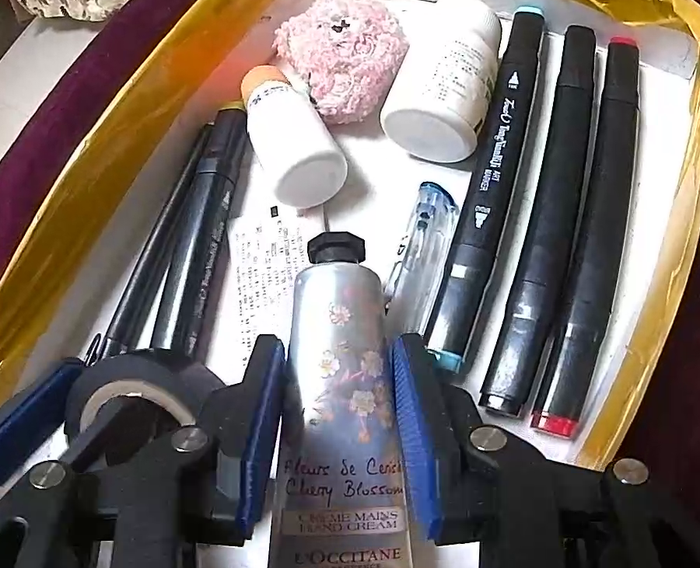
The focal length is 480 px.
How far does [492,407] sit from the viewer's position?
12.4 cm

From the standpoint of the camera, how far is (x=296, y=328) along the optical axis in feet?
0.399

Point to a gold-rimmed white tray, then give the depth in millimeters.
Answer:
[694,151], 105 millimeters

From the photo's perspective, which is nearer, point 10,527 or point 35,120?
point 10,527

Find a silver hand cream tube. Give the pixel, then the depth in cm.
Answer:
(348, 415), 11.0 cm

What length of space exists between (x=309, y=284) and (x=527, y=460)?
0.233 feet

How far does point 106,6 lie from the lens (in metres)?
1.358

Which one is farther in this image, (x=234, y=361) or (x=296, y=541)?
(x=234, y=361)

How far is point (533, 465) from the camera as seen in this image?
0.075 meters

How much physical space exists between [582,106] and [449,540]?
0.136 metres

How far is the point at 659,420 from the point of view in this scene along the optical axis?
11.7cm

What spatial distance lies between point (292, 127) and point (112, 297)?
0.100 metres

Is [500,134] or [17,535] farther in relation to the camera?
[500,134]

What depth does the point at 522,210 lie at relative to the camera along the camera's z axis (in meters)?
0.142

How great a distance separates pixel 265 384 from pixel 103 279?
0.114 m

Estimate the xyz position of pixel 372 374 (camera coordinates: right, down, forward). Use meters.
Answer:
(0.005, 0.022, 0.115)

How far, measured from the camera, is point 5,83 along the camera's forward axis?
182.7 cm

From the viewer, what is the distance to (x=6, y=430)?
112 millimetres

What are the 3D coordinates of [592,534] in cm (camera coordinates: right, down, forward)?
(4.3, 4.6, 6.9)
